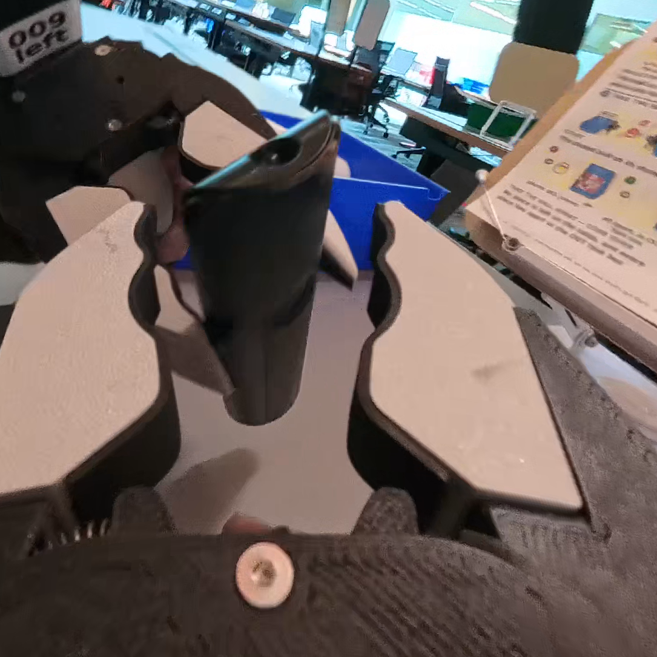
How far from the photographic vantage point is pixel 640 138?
38.7 centimetres

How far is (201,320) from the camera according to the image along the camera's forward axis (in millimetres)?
153

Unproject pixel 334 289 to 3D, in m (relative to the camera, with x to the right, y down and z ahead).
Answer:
(0.001, -0.044, 0.462)

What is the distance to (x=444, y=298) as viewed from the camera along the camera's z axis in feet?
0.317

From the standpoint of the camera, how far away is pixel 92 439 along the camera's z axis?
0.221ft

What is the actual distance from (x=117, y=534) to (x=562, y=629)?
0.152 ft

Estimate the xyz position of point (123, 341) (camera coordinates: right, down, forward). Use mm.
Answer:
(-35, 1, 80)

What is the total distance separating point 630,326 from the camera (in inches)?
13.49

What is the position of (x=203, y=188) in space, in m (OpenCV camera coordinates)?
(-0.029, -0.032, 0.103)

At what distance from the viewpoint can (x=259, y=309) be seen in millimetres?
134

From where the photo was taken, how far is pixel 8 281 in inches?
11.68

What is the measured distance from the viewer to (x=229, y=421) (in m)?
0.286

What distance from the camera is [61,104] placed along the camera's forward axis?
6.48 inches
